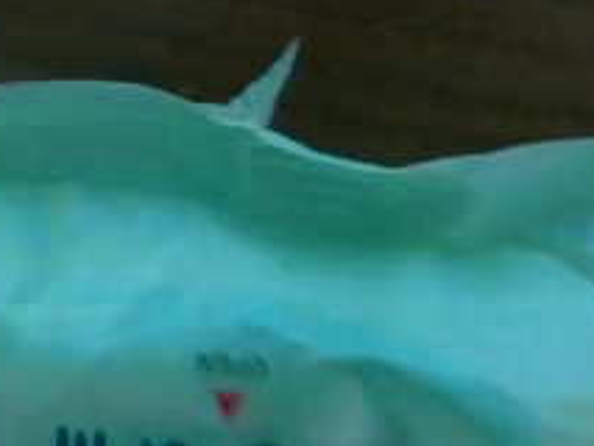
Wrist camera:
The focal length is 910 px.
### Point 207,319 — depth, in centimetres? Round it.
8 centimetres

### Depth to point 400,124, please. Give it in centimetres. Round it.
9 centimetres

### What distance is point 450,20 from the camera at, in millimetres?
86 millimetres

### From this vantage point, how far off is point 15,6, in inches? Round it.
3 inches

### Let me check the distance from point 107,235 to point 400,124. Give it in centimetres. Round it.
3 centimetres

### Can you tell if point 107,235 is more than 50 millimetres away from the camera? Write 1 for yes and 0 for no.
1

